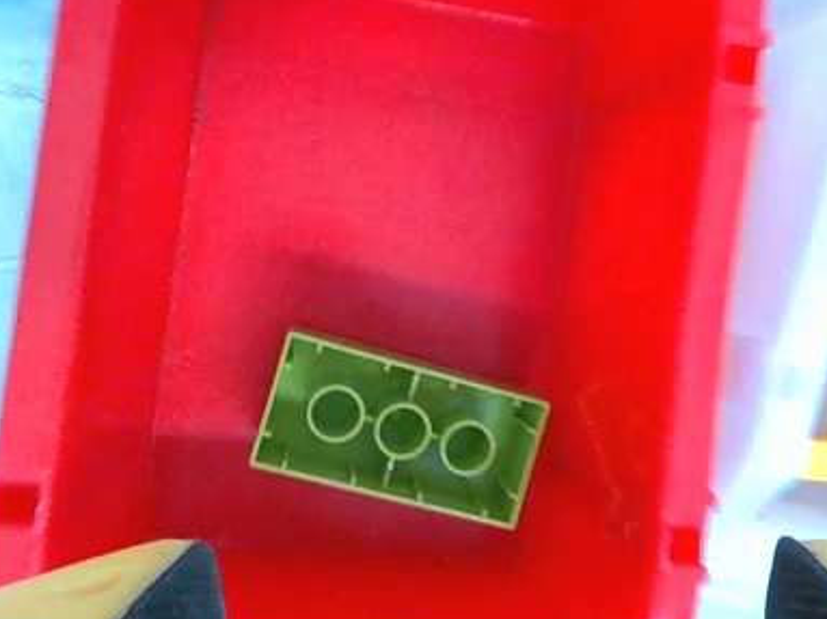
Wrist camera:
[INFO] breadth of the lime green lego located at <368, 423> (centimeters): 3.1
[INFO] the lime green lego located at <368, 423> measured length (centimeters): 6.2
